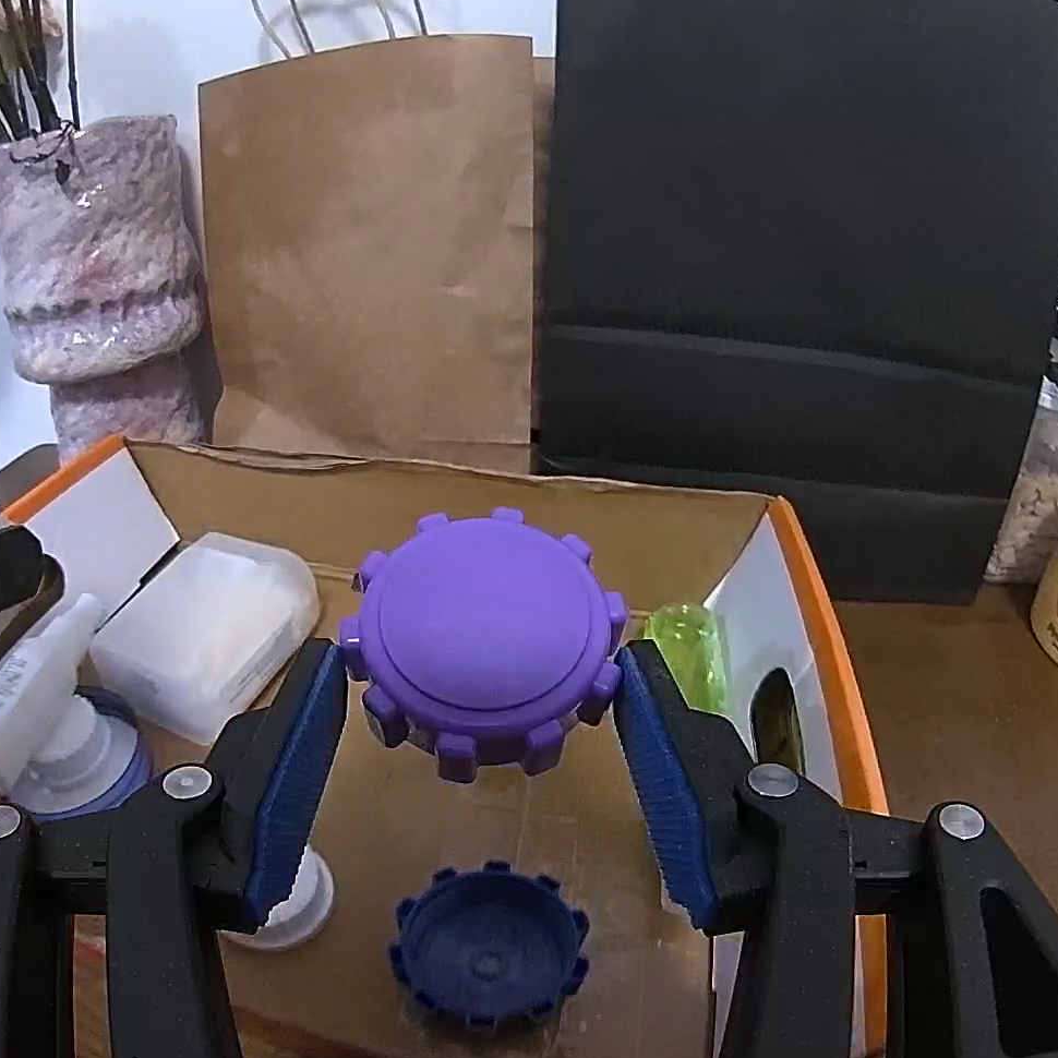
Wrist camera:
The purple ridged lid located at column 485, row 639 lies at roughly 0.113 m from the camera.
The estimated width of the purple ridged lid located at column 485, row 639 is 0.048 m.
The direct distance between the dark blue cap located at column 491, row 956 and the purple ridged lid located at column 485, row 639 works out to 0.110 m.
